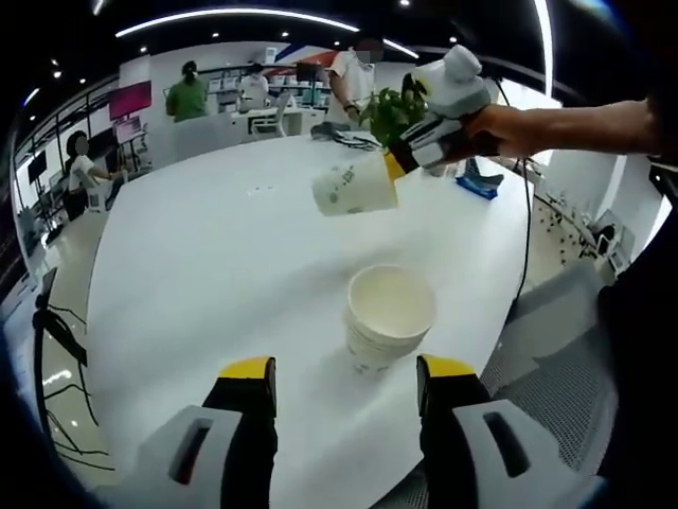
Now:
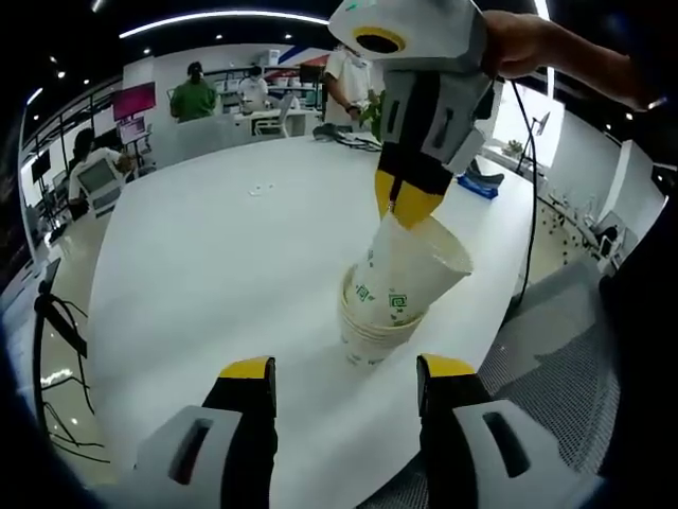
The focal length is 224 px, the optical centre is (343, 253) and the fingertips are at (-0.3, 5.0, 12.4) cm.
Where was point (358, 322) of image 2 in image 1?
[363, 331]
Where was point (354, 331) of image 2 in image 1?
[360, 340]
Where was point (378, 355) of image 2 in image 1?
[383, 363]
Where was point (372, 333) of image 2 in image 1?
[377, 342]
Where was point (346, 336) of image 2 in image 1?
[352, 346]
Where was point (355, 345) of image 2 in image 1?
[361, 354]
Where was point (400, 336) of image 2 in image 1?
[405, 345]
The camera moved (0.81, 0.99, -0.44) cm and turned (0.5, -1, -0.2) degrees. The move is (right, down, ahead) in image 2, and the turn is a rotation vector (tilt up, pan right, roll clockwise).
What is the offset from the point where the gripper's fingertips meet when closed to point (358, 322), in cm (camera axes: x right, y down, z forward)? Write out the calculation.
Same point in image 1: (363, 331)
Lens distortion: too large to triangulate
Estimated depth ≈ 17.6 cm
Right of the camera ≈ 1.2 cm
Down from the camera ≈ 5.6 cm
From the fingertips = (right, down, depth) - fingertips = (1.2, 5.6, 17.6) - (-0.3, 5.0, 12.4) = (1.5, 0.6, 5.2) cm
Would closing now pinch that exact spot? no
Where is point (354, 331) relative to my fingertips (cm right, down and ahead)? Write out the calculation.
Same point in image 1: (360, 340)
Lens distortion: too large to triangulate
Estimated depth ≈ 18.1 cm
Right of the camera ≈ 0.9 cm
Down from the camera ≈ 6.5 cm
From the fingertips = (right, down, depth) - fingertips = (0.9, 6.5, 18.1) - (-0.3, 5.0, 12.4) = (1.2, 1.5, 5.7) cm
Would closing now pinch that exact spot? no
